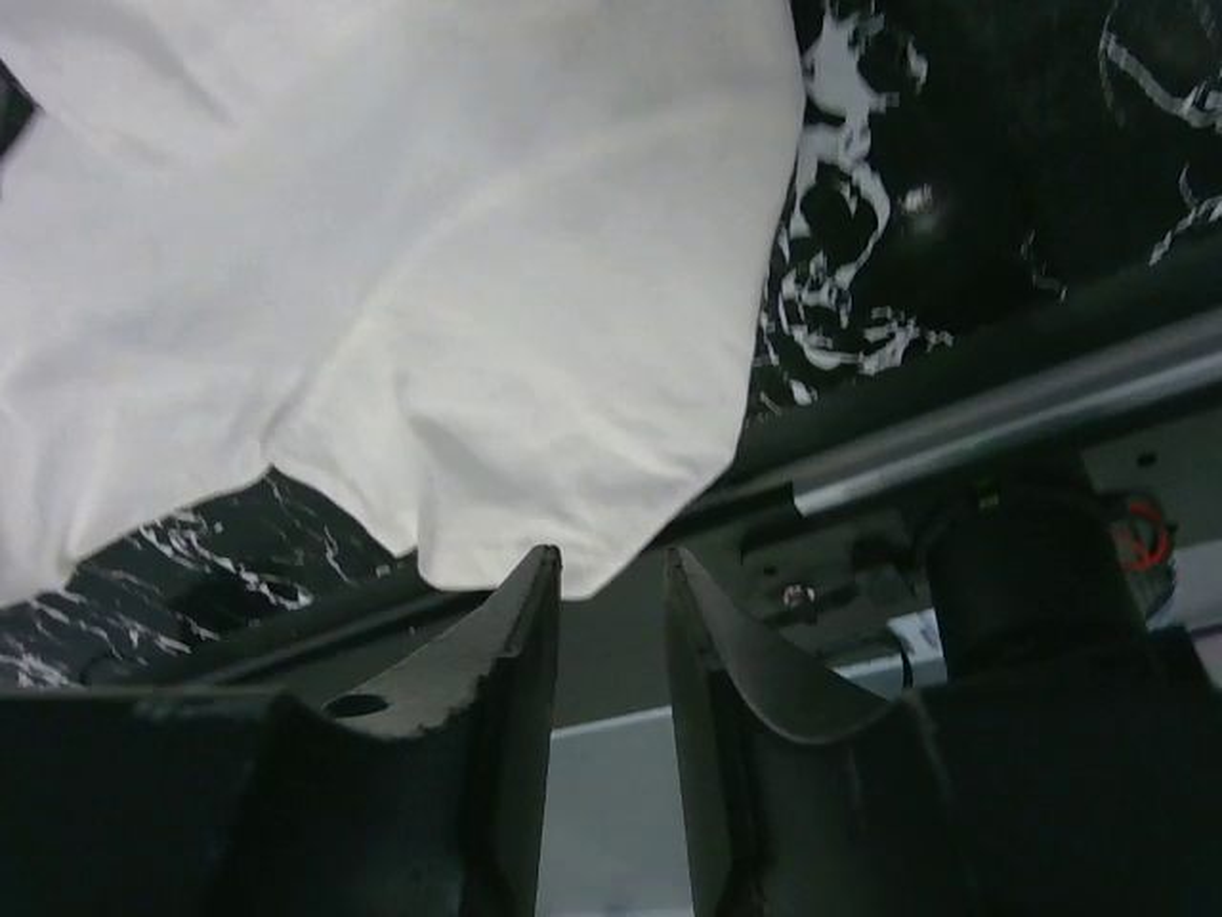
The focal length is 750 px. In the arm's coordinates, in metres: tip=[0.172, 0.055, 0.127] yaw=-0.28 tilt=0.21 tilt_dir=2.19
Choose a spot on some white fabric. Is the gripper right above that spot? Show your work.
White fabric: pixel (455, 295)
Going straight down, the gripper lands at: (673, 273)
Offset right in the picture: about -0.073 m
Offset up in the picture: about -0.012 m
Picture right, in the arm's axes = (cos(yaw), sin(yaw)) = (cos(-0.28), sin(-0.28)) = (0.961, -0.276)
Picture up, in the arm's axes = (-sin(yaw), cos(yaw)) = (0.276, 0.961)
Move = offset right * picture right + offset up * picture up = -0.073 * (0.961, -0.276) + (-0.012) * (0.276, 0.961) = (-0.073, 0.009) m
Target = tip + move = (0.172, 0.055) + (-0.073, 0.009) = (0.099, 0.064) m
Length of the move = sqrt((-0.073)^2 + 0.009^2) = 0.074 m
Lined up (within 0.02 m)? 0.074 >= 0.02, so no
